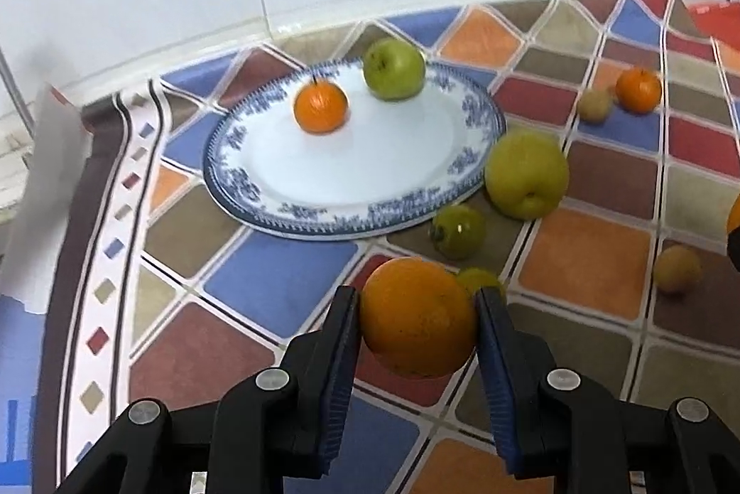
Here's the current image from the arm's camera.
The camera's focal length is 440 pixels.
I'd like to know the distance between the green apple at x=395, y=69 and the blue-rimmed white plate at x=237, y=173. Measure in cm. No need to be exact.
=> 14 cm.
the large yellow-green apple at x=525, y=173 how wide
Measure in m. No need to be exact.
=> 0.05 m.
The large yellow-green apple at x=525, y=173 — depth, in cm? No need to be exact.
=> 23 cm.
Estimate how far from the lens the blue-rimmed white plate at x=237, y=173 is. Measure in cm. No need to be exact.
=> 28 cm.
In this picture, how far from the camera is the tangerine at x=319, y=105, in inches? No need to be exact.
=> 12 in.
